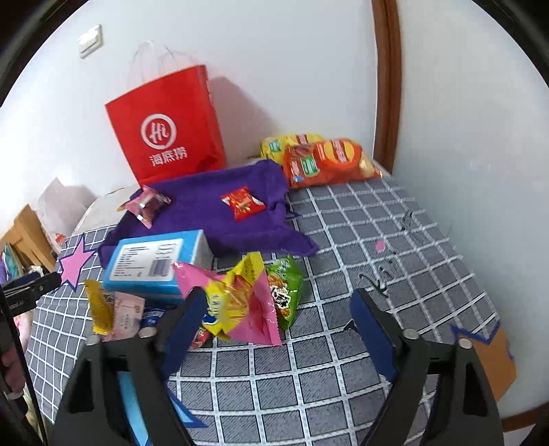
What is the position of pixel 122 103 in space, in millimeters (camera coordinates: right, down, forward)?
(-329, -274, 288)

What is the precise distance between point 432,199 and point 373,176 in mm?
207

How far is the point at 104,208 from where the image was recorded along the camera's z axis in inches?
18.42

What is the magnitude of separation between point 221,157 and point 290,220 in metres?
0.25

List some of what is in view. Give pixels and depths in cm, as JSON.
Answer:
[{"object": "pink-and-yellow packet", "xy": [240, 302], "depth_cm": 19.0}]

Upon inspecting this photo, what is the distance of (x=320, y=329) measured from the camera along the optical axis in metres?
0.21

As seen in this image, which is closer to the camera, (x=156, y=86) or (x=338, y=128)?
(x=156, y=86)

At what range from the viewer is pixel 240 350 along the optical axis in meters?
0.20

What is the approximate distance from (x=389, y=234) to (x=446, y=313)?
0.501 feet

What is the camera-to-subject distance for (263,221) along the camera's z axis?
340mm

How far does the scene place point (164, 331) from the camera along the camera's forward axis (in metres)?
0.07

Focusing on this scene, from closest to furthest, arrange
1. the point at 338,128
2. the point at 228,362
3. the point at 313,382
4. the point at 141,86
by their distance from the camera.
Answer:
the point at 313,382, the point at 228,362, the point at 141,86, the point at 338,128

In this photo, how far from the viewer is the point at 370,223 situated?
0.32 meters

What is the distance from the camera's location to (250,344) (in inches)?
8.20

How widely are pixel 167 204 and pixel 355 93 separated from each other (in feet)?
1.86

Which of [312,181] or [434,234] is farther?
[312,181]

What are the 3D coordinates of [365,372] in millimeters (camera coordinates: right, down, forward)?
(88, 140, 167)

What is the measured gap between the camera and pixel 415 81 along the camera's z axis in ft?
1.12
